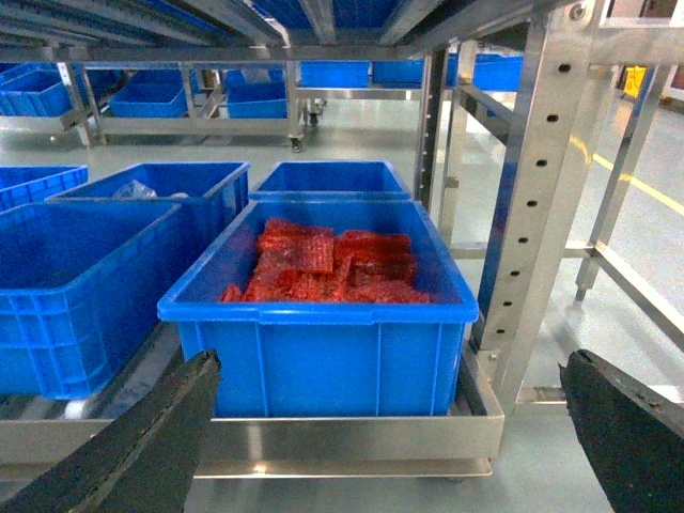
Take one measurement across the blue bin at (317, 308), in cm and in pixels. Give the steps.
Actual span ≈ 34.0 cm
Edges: (158, 308), (477, 308)
Span in pixels = 477 - 158 = 319 px
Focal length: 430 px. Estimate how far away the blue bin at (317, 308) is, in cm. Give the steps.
Distance = focal length · actual span / span in pixels = 430 · 34.0 / 319 = 45.8 cm
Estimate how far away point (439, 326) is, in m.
0.46
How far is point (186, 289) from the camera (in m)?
0.51
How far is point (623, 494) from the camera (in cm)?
8.3
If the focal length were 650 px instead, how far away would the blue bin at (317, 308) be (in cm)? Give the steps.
Distance = focal length · actual span / span in pixels = 650 · 34.0 / 319 = 69.3 cm
